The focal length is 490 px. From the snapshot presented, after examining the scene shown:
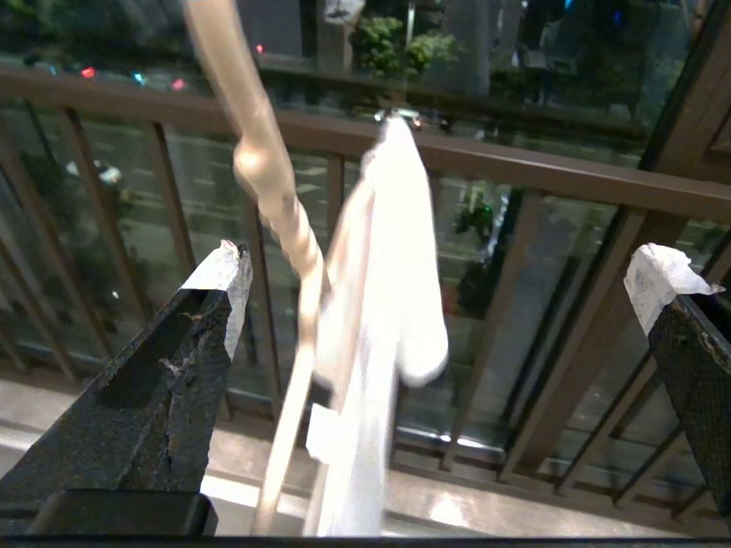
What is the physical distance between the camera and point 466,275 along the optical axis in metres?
0.751

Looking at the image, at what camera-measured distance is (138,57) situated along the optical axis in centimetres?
67.3

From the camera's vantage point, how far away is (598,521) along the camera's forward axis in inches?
40.12

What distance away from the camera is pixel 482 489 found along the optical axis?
1.078m

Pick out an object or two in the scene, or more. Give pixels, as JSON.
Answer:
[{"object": "cream wire hanger", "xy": [279, 206]}]

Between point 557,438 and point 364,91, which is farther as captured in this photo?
point 557,438

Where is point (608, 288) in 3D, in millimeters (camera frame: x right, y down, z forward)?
(347, 20, 679)

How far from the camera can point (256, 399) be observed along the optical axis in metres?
1.170

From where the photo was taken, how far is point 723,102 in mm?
495

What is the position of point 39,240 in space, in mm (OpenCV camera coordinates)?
(-611, -64, 964)

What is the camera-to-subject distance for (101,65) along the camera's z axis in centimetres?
69.4

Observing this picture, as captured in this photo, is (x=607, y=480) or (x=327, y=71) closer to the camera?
(x=327, y=71)

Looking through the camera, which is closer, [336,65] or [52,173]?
[336,65]

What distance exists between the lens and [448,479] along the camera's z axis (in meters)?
1.092

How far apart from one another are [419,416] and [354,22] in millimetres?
783

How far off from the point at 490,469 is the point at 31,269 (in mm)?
1050

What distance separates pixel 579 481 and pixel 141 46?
3.644ft

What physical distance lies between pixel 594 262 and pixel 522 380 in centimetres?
31.0
